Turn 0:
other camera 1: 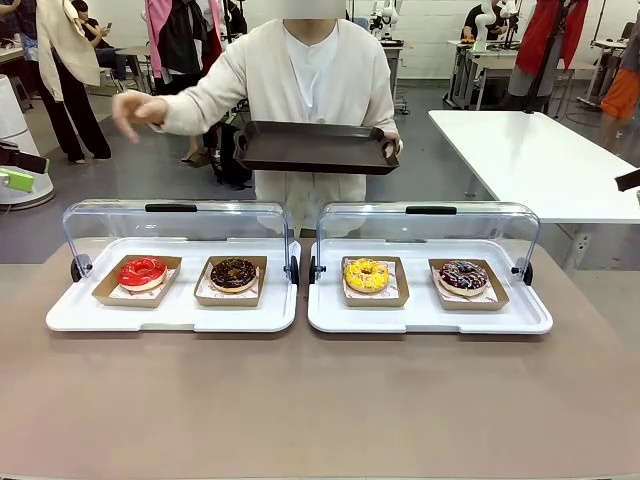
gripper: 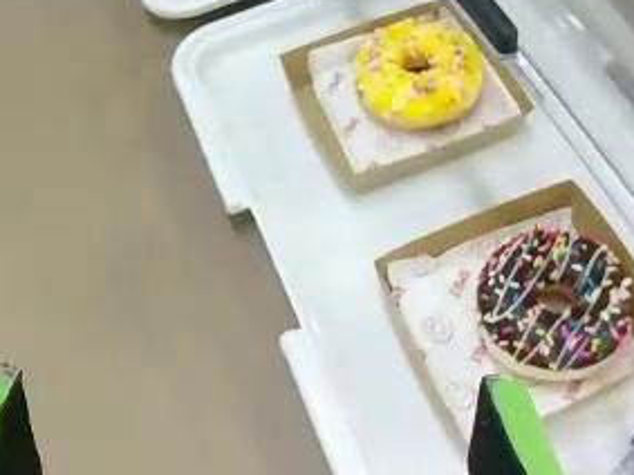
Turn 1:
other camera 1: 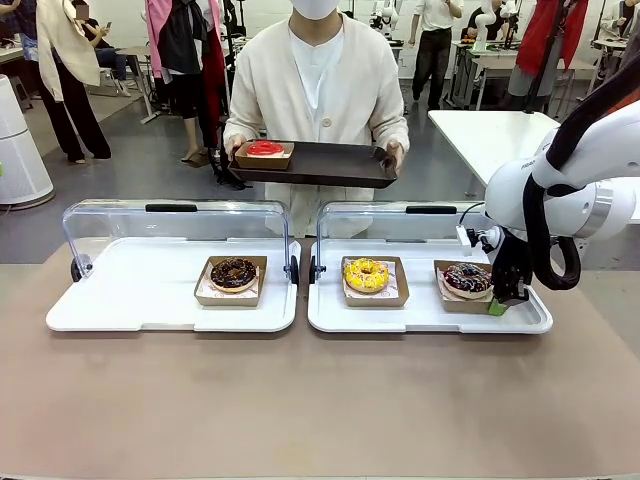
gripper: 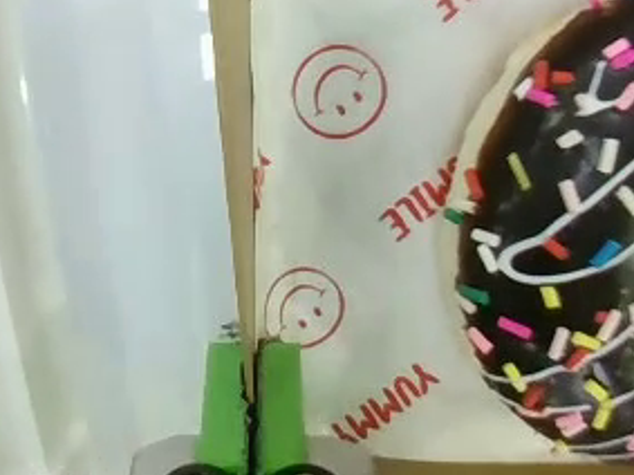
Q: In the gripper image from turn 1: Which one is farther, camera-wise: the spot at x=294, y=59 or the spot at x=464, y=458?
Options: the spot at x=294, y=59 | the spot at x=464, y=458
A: the spot at x=464, y=458
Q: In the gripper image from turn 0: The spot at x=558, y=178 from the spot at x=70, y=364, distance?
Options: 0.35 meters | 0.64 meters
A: 0.35 meters
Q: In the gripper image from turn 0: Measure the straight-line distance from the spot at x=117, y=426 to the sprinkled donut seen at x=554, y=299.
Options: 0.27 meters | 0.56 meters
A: 0.27 meters
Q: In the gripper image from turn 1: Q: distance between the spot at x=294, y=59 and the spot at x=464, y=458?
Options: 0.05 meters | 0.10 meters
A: 0.10 meters
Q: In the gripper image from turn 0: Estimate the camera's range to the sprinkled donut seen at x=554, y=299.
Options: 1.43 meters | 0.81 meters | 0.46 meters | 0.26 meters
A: 0.46 meters
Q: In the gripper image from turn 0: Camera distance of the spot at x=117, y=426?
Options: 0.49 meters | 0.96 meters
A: 0.49 meters
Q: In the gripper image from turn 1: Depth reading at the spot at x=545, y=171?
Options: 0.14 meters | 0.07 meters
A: 0.14 meters
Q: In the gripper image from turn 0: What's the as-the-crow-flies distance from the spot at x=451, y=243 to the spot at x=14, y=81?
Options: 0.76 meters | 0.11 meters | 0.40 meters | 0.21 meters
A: 0.40 meters
